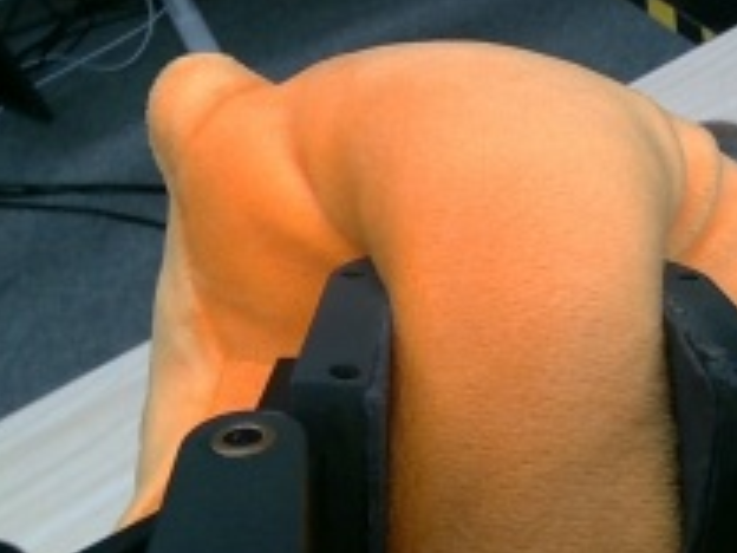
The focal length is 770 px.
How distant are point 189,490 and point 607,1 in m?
1.848

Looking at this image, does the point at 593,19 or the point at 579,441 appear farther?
the point at 593,19

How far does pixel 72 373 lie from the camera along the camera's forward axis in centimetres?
134.8

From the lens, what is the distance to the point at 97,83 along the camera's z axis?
1929 millimetres

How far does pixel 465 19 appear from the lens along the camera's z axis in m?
1.772

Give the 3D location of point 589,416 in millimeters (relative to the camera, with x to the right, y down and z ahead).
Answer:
(23, 15, 79)

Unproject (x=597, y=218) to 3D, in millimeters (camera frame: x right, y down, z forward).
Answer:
(26, -7, 87)

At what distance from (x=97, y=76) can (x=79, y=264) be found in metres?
0.646

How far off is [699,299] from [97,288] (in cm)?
147.5

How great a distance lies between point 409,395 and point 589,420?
0.020 metres

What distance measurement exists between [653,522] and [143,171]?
1.678m

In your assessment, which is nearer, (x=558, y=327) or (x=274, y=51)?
(x=558, y=327)

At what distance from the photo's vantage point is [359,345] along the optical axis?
0.081 m

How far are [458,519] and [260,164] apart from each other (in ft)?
0.202

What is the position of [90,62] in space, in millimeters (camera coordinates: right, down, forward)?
(-689, -536, 2001)

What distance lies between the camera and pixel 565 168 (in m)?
0.090

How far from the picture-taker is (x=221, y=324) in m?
0.129

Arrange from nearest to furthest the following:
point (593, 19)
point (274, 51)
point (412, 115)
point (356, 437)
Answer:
point (356, 437), point (412, 115), point (593, 19), point (274, 51)

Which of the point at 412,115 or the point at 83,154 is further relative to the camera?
the point at 83,154

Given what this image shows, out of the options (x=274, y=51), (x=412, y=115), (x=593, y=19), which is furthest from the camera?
(x=274, y=51)

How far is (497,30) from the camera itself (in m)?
1.719

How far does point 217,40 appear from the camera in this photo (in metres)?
1.941

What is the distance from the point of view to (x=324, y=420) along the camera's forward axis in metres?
0.074
